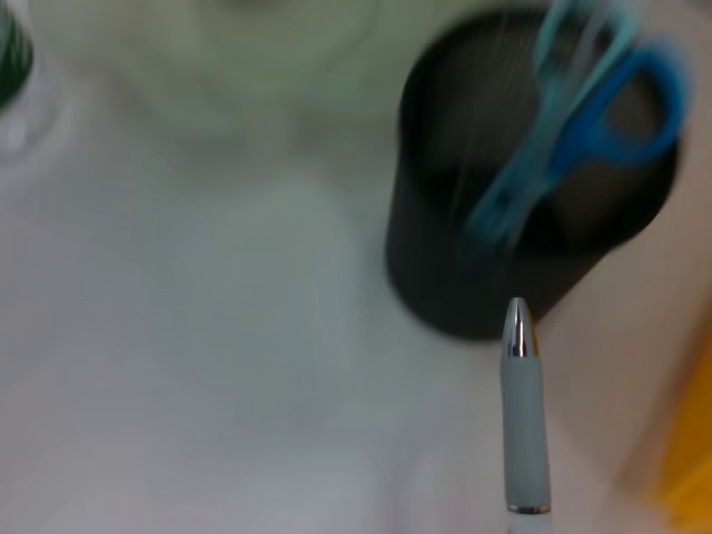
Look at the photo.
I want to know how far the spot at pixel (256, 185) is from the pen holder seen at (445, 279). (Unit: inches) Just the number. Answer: 4.5
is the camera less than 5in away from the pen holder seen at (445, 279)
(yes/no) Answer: no
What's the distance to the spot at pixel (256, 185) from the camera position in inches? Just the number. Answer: 12.7
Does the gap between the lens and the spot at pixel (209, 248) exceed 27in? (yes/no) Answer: no
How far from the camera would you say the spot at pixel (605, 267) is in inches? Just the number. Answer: 12.4
